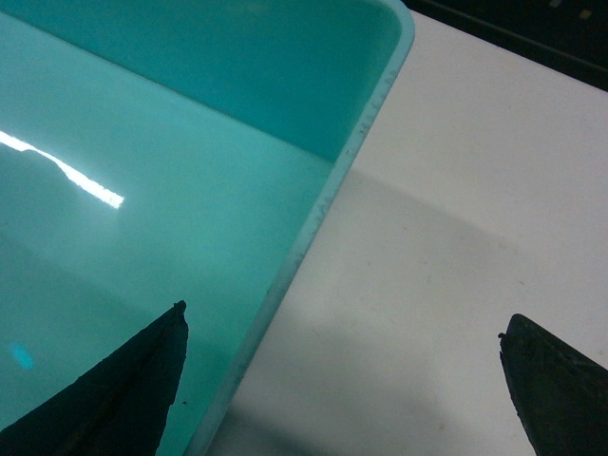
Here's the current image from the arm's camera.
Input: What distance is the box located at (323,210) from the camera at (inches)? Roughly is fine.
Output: 4 in
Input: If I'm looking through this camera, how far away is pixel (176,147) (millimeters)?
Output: 198 mm
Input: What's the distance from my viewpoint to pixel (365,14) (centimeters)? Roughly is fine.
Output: 10 cm
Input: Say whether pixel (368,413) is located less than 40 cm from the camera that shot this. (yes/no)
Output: yes
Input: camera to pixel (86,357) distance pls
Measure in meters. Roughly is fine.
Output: 0.17 m
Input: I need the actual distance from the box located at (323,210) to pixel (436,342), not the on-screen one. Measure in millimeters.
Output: 117 mm
